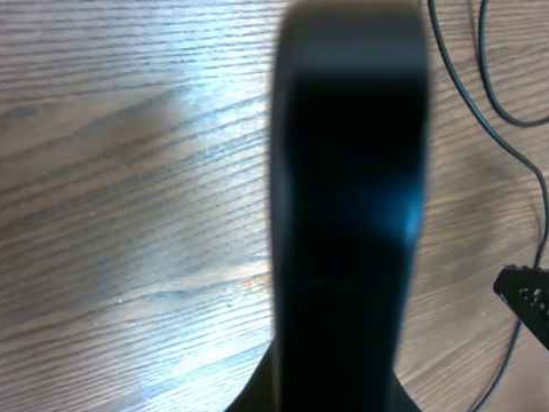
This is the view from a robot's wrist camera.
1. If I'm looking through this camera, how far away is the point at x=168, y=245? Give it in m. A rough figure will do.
approx. 0.25 metres
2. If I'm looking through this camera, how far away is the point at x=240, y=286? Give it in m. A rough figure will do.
approx. 0.27 metres
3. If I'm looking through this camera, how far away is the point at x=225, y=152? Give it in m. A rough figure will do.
approx. 0.24 metres
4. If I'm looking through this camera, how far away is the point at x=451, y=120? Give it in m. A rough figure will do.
approx. 0.30 metres
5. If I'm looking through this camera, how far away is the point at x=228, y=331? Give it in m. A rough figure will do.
approx. 0.28 metres
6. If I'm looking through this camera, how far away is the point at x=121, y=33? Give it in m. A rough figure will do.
approx. 0.21 metres
